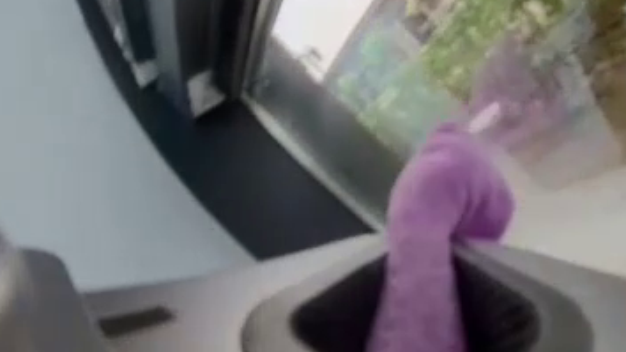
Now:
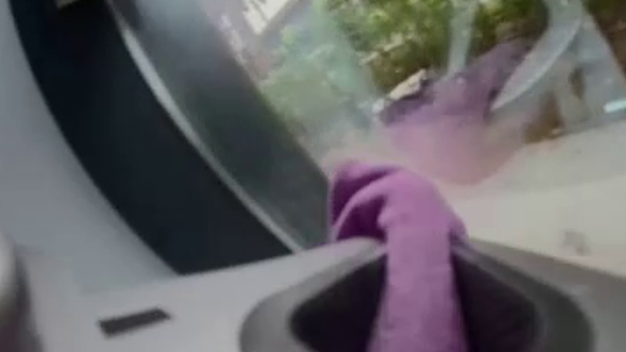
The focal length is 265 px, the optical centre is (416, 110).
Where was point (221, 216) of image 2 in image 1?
hidden
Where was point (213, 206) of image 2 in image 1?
hidden
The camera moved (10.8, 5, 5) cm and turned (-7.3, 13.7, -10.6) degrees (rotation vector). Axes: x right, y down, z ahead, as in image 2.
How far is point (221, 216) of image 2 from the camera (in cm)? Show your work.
In image 1: hidden, so can't triangulate
Depth ~ 27.9 cm
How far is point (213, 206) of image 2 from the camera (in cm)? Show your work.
In image 1: hidden, so can't triangulate
Depth ~ 27.3 cm
